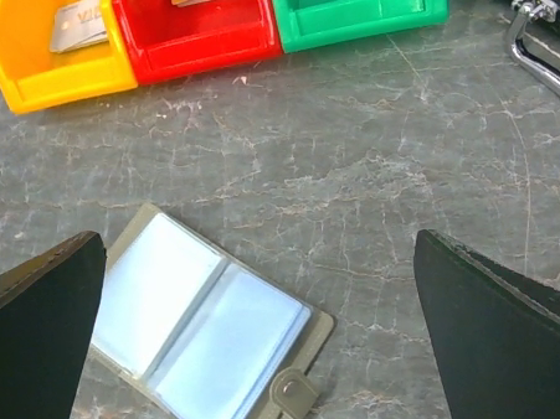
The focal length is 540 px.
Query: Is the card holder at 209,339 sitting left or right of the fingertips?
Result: Left.
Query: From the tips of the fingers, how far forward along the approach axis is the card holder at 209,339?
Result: 53 millimetres from the fingertips.
